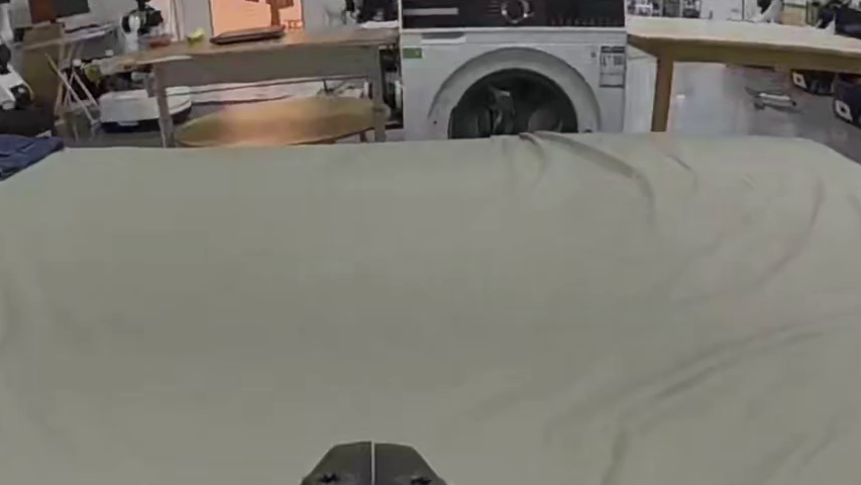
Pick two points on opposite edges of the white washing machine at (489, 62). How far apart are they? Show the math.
Actual span ≈ 57.7 cm
Edges: (400, 64), (626, 60)
Apparent span = √((626 − 400)² + (64 − 60)²) = 226 px
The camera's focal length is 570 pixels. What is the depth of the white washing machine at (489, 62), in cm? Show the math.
Distance from the camera = focal length × actual span ÷ apparent span = 570 × 57.7 ÷ 226 = 145.5 cm
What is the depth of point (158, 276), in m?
0.618
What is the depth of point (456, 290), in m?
0.555
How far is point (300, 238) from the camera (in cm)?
69.6
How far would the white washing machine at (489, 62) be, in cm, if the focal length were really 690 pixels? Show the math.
Distance from the camera = focal length × actual span ÷ apparent span = 690 × 57.7 ÷ 226 = 176.2 cm
